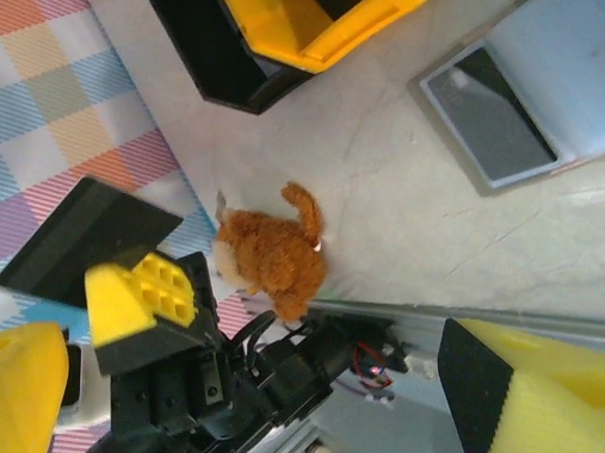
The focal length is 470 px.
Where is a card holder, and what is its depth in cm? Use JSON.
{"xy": [567, 60], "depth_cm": 25.8}
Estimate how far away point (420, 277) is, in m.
0.456
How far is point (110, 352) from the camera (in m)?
0.235
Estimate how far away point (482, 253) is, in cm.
38.1
